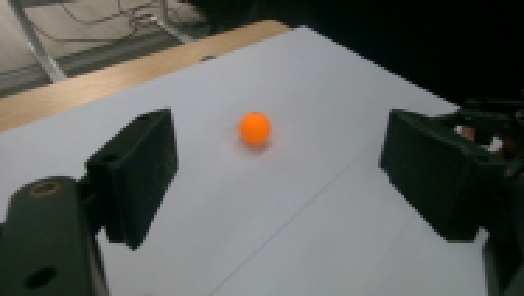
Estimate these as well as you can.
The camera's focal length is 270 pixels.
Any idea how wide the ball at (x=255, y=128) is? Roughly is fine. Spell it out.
four centimetres
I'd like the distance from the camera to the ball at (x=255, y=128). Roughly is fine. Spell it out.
thirty-three centimetres
